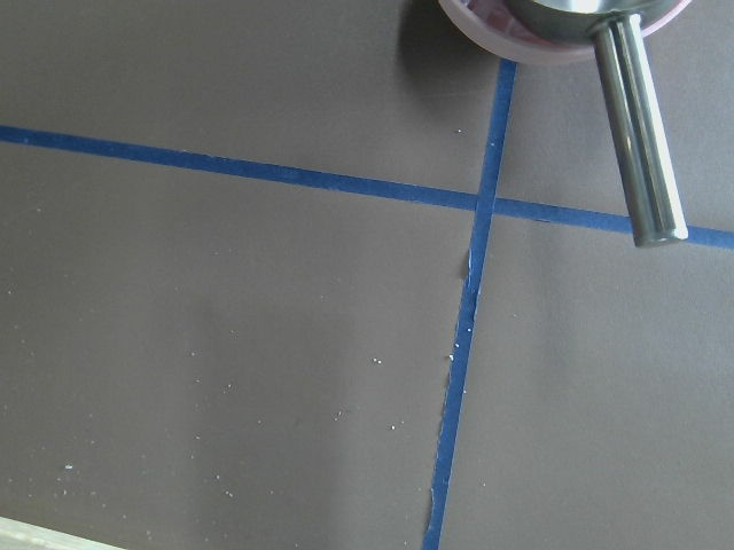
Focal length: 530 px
Range to pixel 422,238?
1: 0.324 m
2: 0.715 m
3: 0.481 m
4: 1.064 m
Answer: 1
Range to pixel 473,426?
1: 0.570 m
2: 0.324 m
3: 1.001 m
Answer: 2
Range to pixel 44,220?
1: 0.333 m
2: 0.654 m
Answer: 1
Range to pixel 427,26?
1: 0.526 m
2: 0.321 m
3: 0.860 m
4: 0.196 m
Answer: 2
Range to pixel 211,325?
1: 0.161 m
2: 0.038 m
3: 0.079 m
4: 0.330 m
Answer: 4
